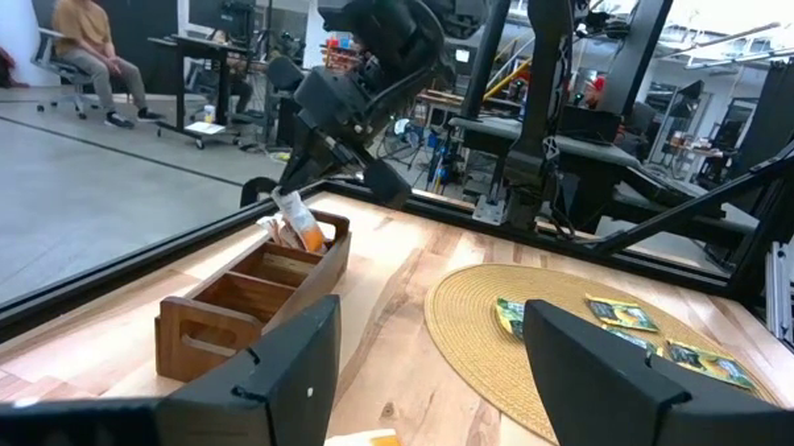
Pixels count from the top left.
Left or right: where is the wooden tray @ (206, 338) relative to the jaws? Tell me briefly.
To center on the wooden tray @ (206, 338), the arm must translate left.
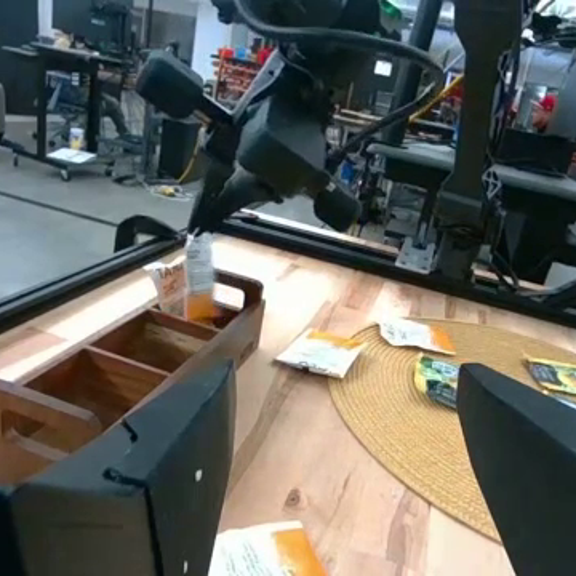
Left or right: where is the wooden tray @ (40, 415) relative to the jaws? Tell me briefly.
To center on the wooden tray @ (40, 415), the arm must translate left.
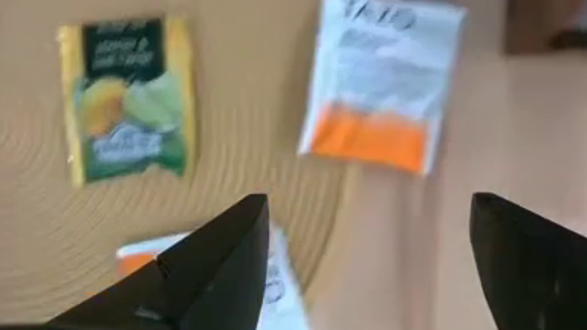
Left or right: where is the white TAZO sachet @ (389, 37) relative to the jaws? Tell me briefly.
To center on the white TAZO sachet @ (389, 37), the arm must translate right.
